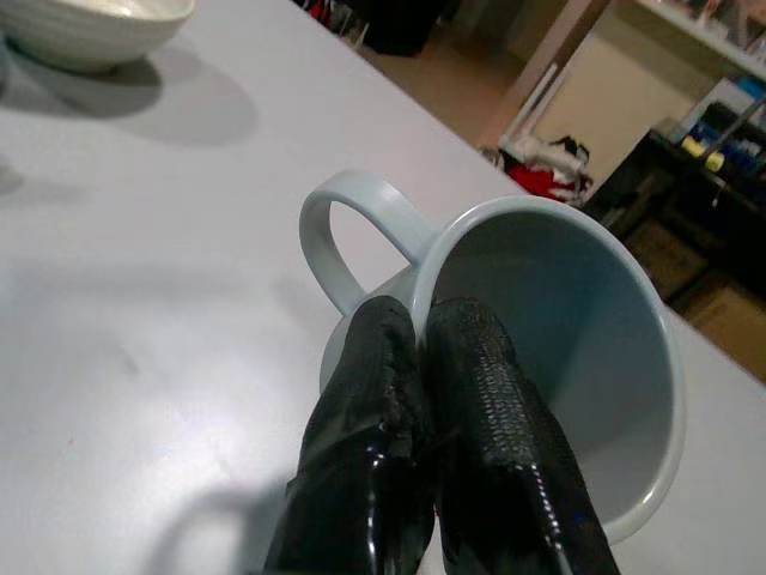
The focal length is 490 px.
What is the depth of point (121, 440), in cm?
17.2
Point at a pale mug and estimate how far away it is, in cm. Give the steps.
Location: (581, 310)
Edges: (300, 215), (684, 426)
Apparent size = √((684 - 300)² + (426 - 215)²) = 438 px
Physical size ≈ 11.3 cm
Depth = focal length · physical size / apparent size = 490 · 11.3 / 438 = 12.6 cm
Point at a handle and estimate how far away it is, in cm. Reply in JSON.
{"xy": [363, 192], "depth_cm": 11.5}
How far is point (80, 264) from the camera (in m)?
0.217
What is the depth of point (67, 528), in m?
0.149
